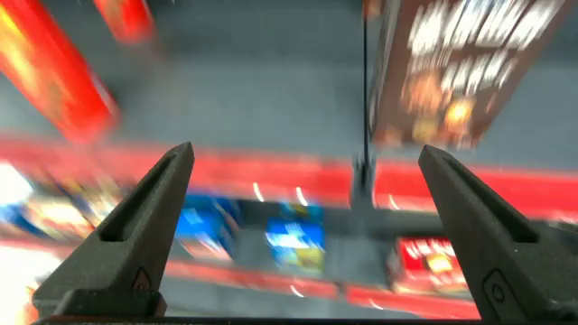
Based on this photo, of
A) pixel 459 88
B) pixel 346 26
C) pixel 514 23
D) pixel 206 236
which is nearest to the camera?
pixel 514 23

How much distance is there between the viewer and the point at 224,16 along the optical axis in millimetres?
444

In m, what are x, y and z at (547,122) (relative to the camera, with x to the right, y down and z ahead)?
(0.236, -0.034, 0.264)

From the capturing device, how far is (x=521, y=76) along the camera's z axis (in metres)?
0.194

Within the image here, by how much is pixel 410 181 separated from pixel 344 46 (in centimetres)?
20.8

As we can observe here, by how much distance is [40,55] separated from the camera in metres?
0.258

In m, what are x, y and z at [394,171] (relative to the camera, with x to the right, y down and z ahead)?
(0.095, 0.011, 0.259)

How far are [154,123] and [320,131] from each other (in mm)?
183

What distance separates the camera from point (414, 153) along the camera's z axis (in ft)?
0.856

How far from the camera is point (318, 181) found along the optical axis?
28.2 centimetres

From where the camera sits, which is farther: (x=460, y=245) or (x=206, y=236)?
(x=206, y=236)

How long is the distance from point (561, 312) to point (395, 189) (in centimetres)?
21.0

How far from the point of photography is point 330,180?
10.96 inches

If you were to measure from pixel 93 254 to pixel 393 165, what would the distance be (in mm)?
236

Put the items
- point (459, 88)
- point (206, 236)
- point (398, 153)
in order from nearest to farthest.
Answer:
point (459, 88) → point (398, 153) → point (206, 236)

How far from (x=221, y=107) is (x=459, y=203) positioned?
28.1cm

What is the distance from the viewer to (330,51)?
14.85 inches

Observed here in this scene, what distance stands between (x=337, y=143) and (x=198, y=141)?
14.2 centimetres

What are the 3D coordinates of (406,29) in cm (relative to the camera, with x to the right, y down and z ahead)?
(7.2, -7.9, 17.6)

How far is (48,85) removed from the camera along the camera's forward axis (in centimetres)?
27.6

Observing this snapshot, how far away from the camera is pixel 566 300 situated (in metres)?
0.062

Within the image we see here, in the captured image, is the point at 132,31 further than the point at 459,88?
Yes

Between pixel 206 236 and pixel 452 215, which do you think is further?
pixel 206 236
